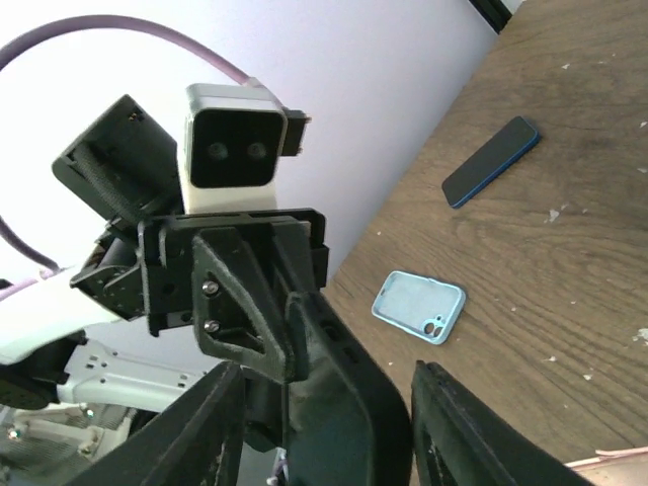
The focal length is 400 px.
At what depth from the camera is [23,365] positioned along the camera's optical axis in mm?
412

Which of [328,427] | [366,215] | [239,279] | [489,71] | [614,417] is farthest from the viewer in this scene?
[366,215]

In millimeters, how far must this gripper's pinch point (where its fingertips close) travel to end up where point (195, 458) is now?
38

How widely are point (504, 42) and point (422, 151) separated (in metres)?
0.234

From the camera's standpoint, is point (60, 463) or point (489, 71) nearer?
point (489, 71)

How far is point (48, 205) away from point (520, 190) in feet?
2.364

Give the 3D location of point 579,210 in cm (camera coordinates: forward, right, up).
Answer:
(41.2, 27.1, 3.5)

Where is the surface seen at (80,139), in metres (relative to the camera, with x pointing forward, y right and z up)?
(0.226, -0.139, 0.060)

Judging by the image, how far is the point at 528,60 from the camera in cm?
61.4

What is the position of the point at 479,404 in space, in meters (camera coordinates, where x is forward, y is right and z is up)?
(0.069, 0.028, -0.029)

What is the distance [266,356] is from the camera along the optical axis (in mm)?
154

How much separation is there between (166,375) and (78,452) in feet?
3.525

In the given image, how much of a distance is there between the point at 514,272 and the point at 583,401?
0.501 ft

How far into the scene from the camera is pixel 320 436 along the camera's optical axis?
119mm

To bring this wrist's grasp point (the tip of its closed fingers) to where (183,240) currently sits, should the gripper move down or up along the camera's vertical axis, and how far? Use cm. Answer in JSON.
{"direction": "up", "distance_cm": 3.6}

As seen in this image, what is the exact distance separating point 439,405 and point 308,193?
0.718 m

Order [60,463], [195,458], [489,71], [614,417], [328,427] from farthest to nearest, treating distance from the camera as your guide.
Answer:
[60,463], [489,71], [614,417], [328,427], [195,458]

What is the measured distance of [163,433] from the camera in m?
0.060

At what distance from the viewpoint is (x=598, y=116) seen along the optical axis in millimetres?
451

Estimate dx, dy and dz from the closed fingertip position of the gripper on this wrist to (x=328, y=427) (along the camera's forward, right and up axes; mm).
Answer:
(17, 0, -18)

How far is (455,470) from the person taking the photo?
2.59 inches

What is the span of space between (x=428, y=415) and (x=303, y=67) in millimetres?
717

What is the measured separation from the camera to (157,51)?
0.628 meters

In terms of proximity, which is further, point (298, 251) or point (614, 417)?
point (614, 417)

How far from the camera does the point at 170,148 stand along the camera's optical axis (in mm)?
253

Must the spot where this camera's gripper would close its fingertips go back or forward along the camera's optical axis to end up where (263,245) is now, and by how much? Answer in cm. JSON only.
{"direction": "forward", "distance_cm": 10.3}
